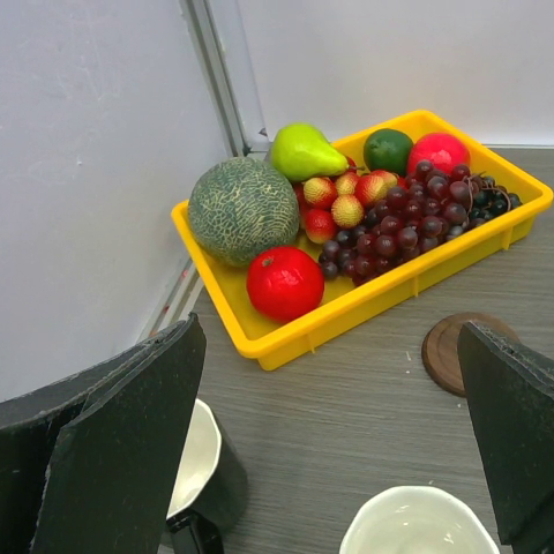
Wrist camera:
Operator: If a photographer sorted just the netted green melon and the dark mug into near and far layers, would the dark mug go in the foreground or the background?
Robot: the foreground
Operator: Suppose a cable pulls the dark mug and the netted green melon toward the lens at the same speed. Does the netted green melon arrive first?
Robot: no
Operator: Rejecting the object shown higher in the frame, which of the dark mug or the netted green melon would be chosen?
Robot: the dark mug
